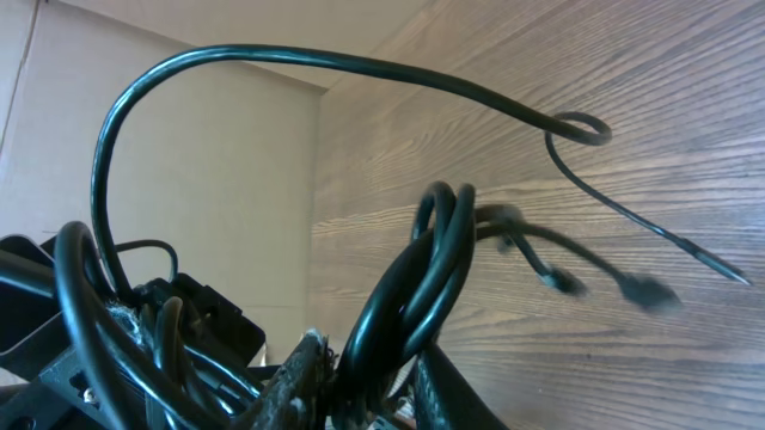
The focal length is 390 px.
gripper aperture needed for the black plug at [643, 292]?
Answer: Somewhere near 2.9 centimetres.
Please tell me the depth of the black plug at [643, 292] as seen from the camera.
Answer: Close to 35.8 centimetres.
